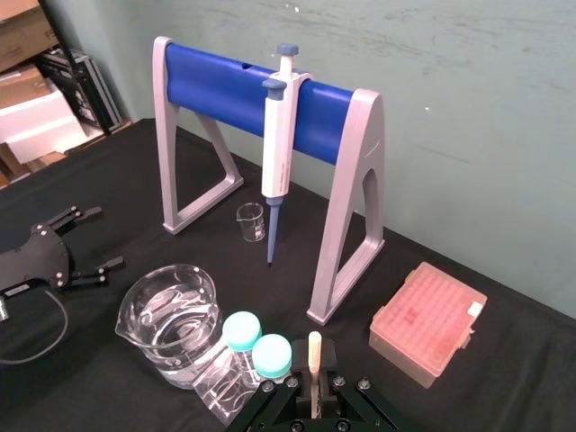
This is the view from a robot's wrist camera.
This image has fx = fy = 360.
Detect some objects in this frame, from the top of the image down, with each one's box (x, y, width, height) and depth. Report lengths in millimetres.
1. blue and gray pipette stand: [153, 37, 231, 288], 327 mm
2. white and blue pipette: [262, 44, 49, 222], 309 mm
3. cardboard box: [0, 65, 50, 44], 1404 mm
4. white box: [0, 79, 74, 63], 1408 mm
5. cardboard box: [0, 79, 87, 85], 1455 mm
6. white box: [6, 115, 80, 49], 1523 mm
7. cardboard box: [0, 143, 30, 35], 1883 mm
8. cardboard box: [26, 152, 40, 21], 1580 mm
9. small glass beaker: [237, 202, 29, 40], 555 mm
10. pink plastic box: [369, 263, 118, 125], 391 mm
11. small glass beaker: [115, 265, 110, 124], 401 mm
12. clear bottle with teal cap: [222, 311, 40, 78], 316 mm
13. clear bottle with teal cap: [252, 334, 40, 49], 299 mm

